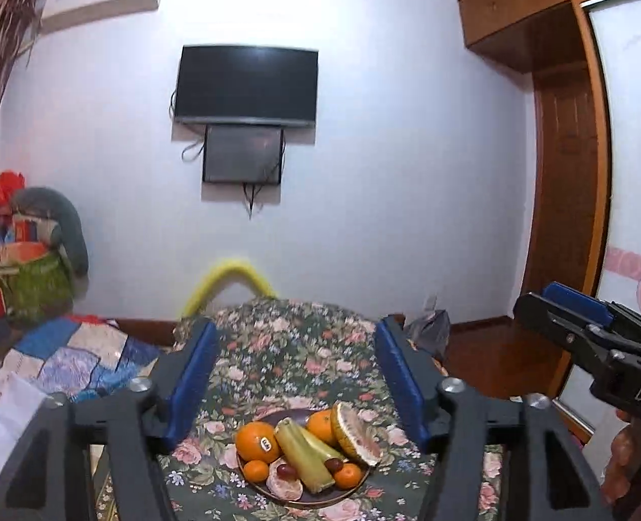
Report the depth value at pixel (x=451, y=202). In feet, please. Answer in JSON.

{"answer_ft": 6.1}

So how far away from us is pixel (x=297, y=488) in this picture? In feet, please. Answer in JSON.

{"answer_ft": 1.1}

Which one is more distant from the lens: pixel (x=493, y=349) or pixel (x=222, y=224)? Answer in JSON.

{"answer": "pixel (x=493, y=349)"}

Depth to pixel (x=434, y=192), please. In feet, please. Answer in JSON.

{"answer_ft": 6.0}

